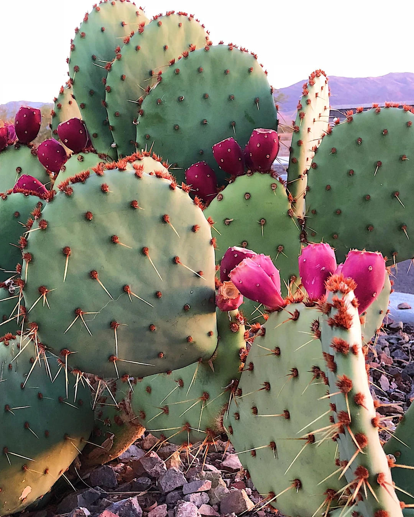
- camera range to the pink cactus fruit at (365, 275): 32.0 in
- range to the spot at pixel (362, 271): 32.0 in
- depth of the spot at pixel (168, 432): 45.5 in
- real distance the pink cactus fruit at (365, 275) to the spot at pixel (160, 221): 9.6 in
